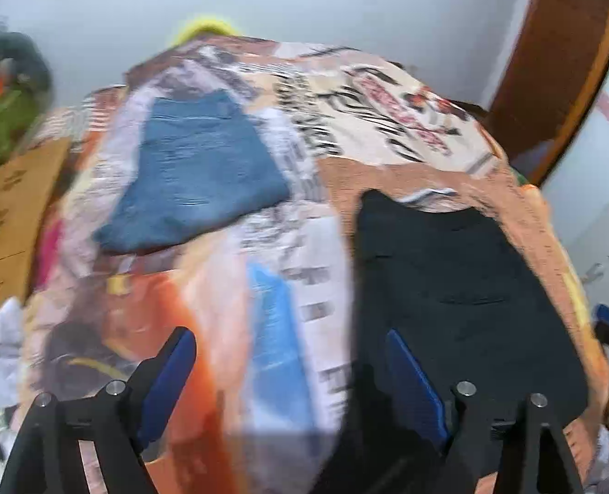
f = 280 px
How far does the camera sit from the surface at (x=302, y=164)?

The surface at (x=302, y=164) sits about 35.7 centimeters away.

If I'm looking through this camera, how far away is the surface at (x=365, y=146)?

Looks like 38.3 centimeters.

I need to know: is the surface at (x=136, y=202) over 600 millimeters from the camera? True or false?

false

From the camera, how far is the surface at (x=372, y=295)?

Roughly 20.8 centimeters from the viewpoint.

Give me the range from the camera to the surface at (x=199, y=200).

Its depth is about 33.0 centimeters.

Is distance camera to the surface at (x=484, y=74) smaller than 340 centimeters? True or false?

true

